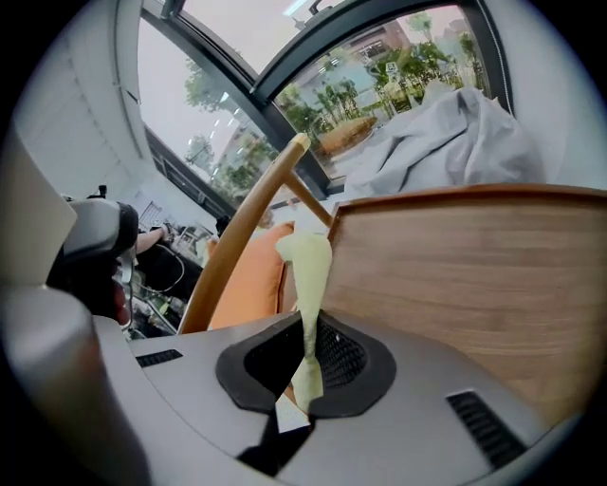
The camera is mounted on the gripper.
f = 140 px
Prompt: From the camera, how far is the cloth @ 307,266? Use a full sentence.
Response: The distance from the camera to the cloth @ 307,266 is 0.096m.

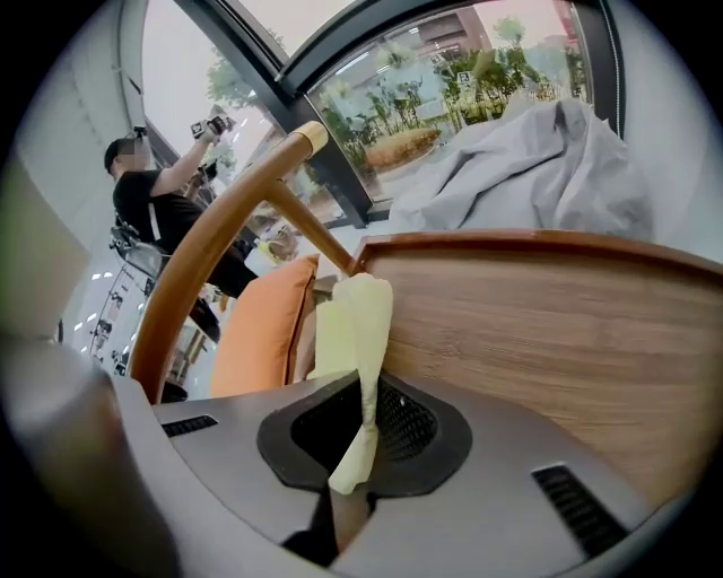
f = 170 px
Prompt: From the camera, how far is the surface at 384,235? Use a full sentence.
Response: The distance from the camera to the surface at 384,235 is 0.172m.

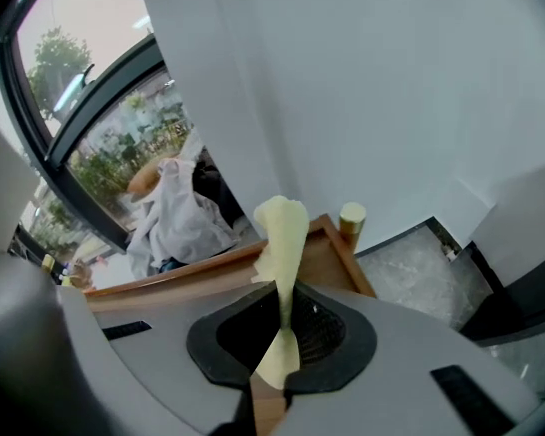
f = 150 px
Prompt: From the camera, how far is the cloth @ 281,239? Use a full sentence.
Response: The distance from the camera to the cloth @ 281,239 is 0.098m.

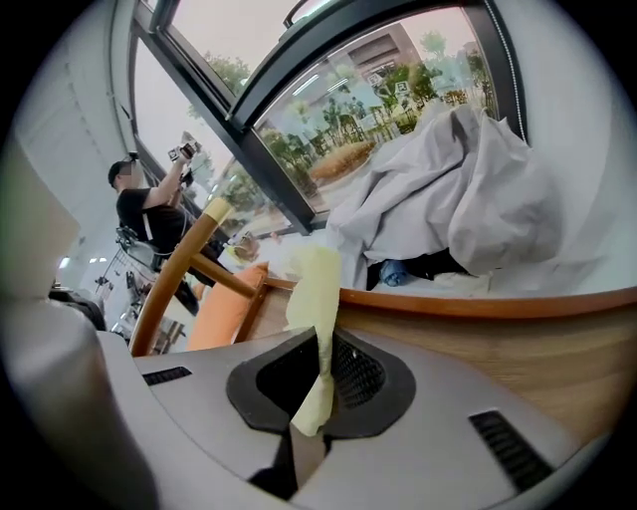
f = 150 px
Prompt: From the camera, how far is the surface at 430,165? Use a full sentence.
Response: The distance from the camera to the surface at 430,165 is 0.274m.

